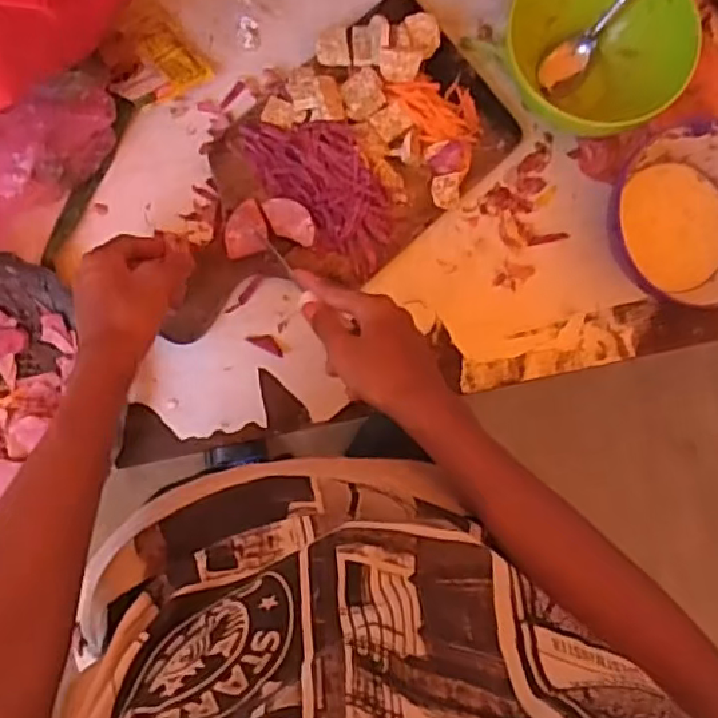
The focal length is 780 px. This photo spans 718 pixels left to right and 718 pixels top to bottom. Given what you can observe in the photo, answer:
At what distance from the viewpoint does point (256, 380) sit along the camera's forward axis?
0.656 m

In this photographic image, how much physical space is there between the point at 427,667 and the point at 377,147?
18.31 inches

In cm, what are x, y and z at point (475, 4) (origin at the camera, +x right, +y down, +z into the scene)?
(10.2, -30.8, 70.9)

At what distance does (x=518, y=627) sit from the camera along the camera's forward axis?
35.6 cm

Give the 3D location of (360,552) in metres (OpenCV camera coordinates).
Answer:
(0.001, 0.092, 0.362)

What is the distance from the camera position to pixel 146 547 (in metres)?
0.422

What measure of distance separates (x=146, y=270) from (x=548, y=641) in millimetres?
362

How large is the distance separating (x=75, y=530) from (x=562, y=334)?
449 millimetres

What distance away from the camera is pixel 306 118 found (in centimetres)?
65.6

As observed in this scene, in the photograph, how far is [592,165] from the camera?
701mm

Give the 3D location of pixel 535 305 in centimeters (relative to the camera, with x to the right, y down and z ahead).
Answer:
(15.6, -4.6, 69.3)

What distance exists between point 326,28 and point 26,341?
0.358 metres

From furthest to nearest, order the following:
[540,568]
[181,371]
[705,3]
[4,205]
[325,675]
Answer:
[705,3] > [181,371] > [4,205] > [540,568] > [325,675]

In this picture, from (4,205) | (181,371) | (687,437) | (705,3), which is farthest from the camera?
(687,437)

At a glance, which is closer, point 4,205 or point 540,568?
point 540,568

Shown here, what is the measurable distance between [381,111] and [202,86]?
0.491ft

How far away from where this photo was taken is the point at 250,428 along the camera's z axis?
65.2 cm

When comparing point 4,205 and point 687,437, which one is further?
point 687,437

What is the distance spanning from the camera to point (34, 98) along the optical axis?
586 mm

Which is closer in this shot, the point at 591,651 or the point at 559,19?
the point at 591,651

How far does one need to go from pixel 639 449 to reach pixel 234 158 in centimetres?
108.6

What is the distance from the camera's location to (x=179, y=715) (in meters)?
0.271

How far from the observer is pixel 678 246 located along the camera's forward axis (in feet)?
2.279
